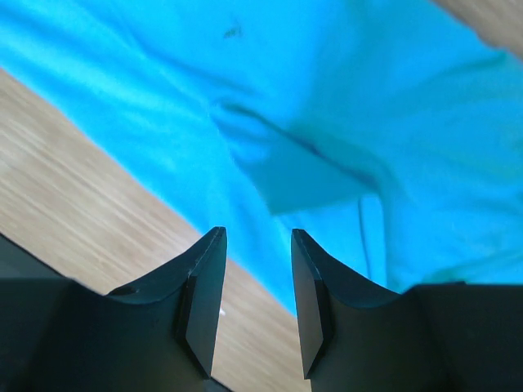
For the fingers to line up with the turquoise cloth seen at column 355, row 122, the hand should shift 5 cm right.
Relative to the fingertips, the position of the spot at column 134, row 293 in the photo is lower.
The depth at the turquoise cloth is 17 cm.
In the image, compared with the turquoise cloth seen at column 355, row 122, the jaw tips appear lower.
